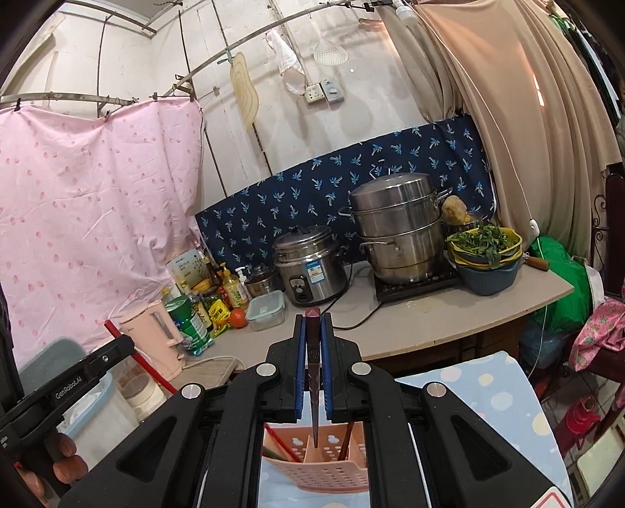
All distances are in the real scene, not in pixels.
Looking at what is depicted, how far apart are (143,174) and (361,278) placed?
1080 mm

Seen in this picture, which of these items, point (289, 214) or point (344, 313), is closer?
point (344, 313)

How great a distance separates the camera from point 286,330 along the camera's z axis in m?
0.80

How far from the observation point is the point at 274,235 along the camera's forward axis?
3.789ft

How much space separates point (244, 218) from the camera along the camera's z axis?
1140mm

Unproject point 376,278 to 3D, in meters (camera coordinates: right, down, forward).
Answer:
(0.219, 0.057, 0.829)

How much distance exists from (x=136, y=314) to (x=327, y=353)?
74.5 centimetres

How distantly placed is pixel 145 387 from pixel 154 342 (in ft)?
0.49

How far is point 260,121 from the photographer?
1.06 metres

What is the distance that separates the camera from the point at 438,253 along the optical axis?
70.1 centimetres

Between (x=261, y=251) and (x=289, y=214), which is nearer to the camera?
(x=289, y=214)

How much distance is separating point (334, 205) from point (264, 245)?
407 millimetres

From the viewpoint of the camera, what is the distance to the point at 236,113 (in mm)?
1055

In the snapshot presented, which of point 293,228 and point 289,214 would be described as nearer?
point 293,228

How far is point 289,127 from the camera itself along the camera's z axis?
1.05 metres

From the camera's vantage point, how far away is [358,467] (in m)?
0.22

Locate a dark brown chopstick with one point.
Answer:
[313, 315]

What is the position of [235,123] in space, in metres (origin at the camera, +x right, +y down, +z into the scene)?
(-0.413, -0.732, 1.075)
